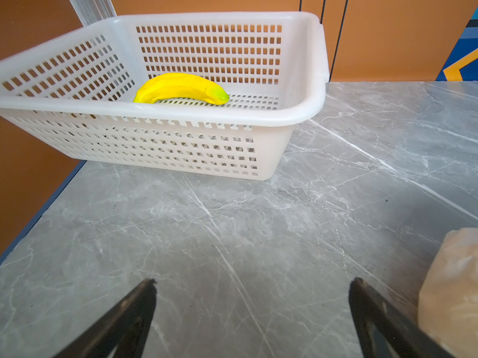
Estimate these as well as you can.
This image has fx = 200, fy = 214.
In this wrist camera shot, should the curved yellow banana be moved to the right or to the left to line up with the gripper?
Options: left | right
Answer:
right
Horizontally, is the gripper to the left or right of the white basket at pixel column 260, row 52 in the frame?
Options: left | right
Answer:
left
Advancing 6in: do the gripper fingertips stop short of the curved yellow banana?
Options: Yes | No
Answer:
Yes
